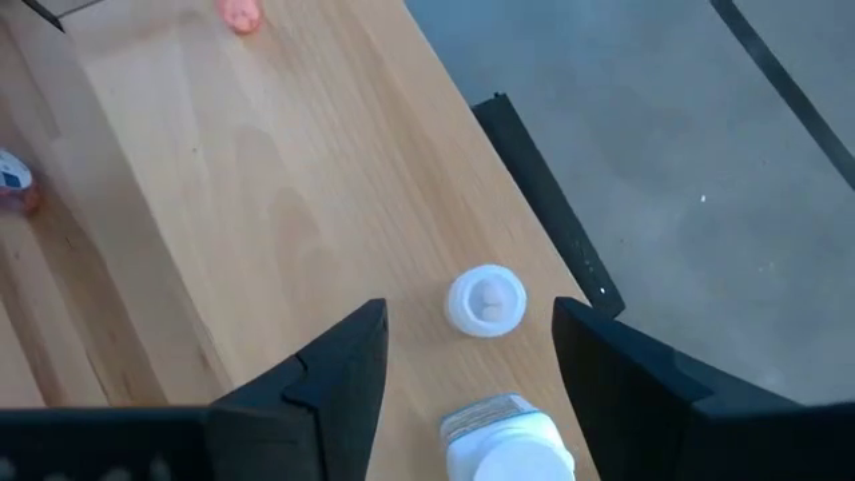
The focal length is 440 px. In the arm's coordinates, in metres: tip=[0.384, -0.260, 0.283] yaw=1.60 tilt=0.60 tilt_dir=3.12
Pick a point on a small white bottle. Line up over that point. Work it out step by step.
Small white bottle: at (500, 436)
Where the gripper would land: (447, 333)
Offset right in the image ≈ 0.015 m
Offset up in the image ≈ -0.040 m
Image right, in the arm's axes = (cos(yaw), sin(yaw)) = (cos(1.60), sin(1.60)) = (-0.029, 1.000)
Image up, in the arm's axes = (-sin(yaw), cos(yaw)) = (-1.000, -0.029)
Move = offset right × image right + offset up × image up = 0.015 × (-0.029, 1.000) + (-0.040) × (-1.000, -0.029) = (0.040, 0.016) m
New position = tip + move = (0.384, -0.260) + (0.040, 0.016) = (0.424, -0.244) m
Distance to move = √(0.040² + 0.016²) = 0.043 m
Lined up already (within 0.02 m)? 0.043 ≥ 0.02, so no
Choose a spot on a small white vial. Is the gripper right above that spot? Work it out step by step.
Small white vial: at (485, 301)
Where the gripper would land: (447, 333)
Offset right in the image ≈ 0.013 m
Offset up in the image ≈ 0.012 m
Image right, in the arm's axes = (cos(yaw), sin(yaw)) = (cos(1.60), sin(1.60)) = (-0.029, 1.000)
Image up, in the arm's axes = (-sin(yaw), cos(yaw)) = (-1.000, -0.029)
Move = offset right × image right + offset up × image up = 0.013 × (-0.029, 1.000) + 0.012 × (-1.000, -0.029) = (-0.012, 0.013) m
New position = tip + move = (0.384, -0.260) + (-0.012, 0.013) = (0.372, -0.247) m
Distance to move = √((-0.012)² + 0.013²) = 0.018 m
Lined up (within 0.02 m)? 0.018 < 0.02, so yes
